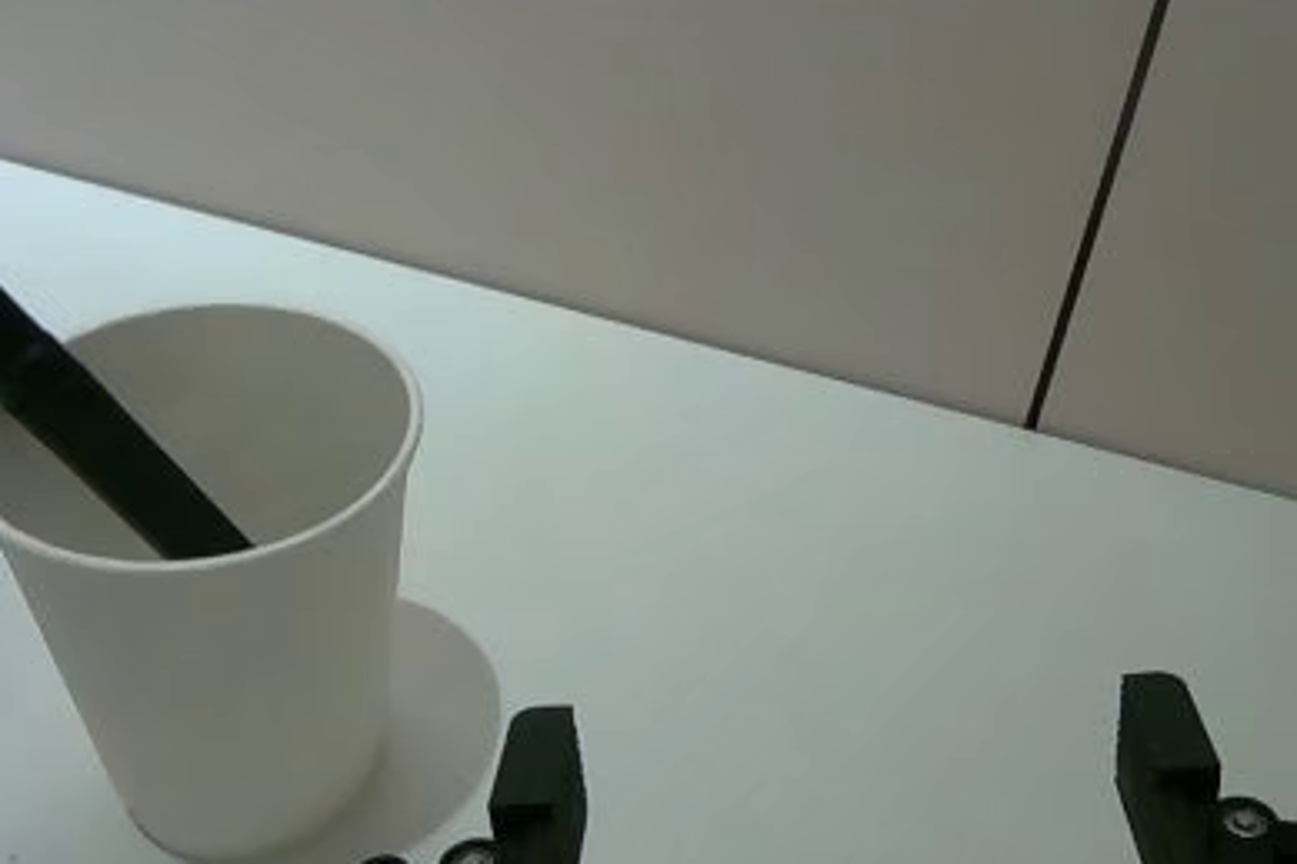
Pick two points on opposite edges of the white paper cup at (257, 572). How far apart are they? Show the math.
Real size ≈ 12.7 cm
Edges: (126, 320), (365, 779)
Apparent size = sqrt((365 - 126)^2 + (779 - 320)^2) = 517 px
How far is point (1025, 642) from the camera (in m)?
0.420
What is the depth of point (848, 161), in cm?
46.2
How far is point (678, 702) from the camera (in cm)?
38.0
